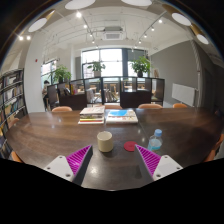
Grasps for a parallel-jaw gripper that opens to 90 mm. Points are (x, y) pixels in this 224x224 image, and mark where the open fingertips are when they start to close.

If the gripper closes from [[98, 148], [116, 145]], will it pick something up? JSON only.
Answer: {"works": false, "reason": "misses"}

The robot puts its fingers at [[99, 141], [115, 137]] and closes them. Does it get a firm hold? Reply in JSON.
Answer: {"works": false, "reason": "finger_hits_object"}

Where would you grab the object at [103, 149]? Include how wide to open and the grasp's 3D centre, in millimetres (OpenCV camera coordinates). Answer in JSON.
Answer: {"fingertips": [[97, 141], [113, 139]], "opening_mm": 90, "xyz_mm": [-39, 162, 472]}

